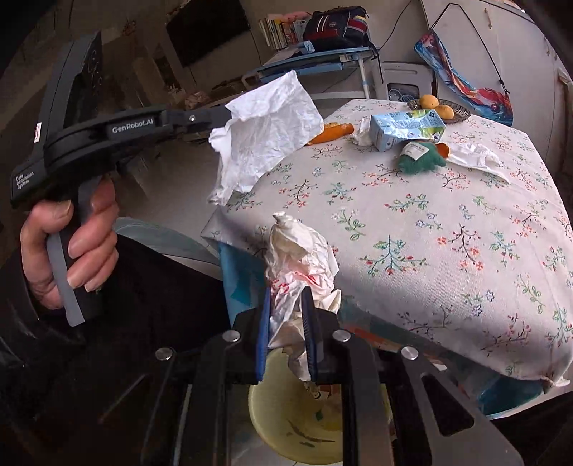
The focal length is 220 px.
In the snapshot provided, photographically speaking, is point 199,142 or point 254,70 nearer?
point 254,70

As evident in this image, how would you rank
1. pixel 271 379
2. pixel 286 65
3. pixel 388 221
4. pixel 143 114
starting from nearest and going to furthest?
pixel 143 114 < pixel 388 221 < pixel 271 379 < pixel 286 65

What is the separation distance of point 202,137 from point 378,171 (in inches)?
96.51

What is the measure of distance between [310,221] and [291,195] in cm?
6.0

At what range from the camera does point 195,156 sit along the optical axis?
1.975 m

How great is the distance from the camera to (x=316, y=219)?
0.742ft

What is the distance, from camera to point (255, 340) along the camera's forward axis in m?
0.075

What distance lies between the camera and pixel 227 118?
0.158 meters

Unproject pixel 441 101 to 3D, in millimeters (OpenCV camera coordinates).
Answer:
(369, -330, 346)

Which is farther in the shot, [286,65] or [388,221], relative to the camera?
[286,65]

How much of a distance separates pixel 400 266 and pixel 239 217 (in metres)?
0.192

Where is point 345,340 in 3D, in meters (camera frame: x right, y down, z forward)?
(0.022, 0.036, 0.073)

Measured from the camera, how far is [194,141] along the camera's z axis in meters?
2.450

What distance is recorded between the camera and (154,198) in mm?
1721

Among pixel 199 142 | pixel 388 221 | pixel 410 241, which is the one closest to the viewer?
pixel 410 241

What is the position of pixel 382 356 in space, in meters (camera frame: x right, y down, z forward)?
(0.037, 0.044, 0.071)

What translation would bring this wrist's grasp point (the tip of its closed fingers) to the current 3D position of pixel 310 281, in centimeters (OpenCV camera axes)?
(1.4, -1.0, 1.1)

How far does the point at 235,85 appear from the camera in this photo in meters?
1.445

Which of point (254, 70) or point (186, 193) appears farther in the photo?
point (186, 193)

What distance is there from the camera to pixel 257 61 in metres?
1.454

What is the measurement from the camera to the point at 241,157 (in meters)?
0.199

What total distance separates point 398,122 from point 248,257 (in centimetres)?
29.7

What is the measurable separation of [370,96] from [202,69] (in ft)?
6.279

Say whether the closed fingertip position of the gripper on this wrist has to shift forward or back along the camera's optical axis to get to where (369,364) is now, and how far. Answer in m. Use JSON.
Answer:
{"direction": "back", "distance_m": 0.070}

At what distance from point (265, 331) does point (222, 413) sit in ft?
0.133

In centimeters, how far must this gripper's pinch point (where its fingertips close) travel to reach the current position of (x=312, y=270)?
2.9

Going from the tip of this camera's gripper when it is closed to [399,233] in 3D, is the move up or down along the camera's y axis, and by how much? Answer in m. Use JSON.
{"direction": "up", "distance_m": 0.043}
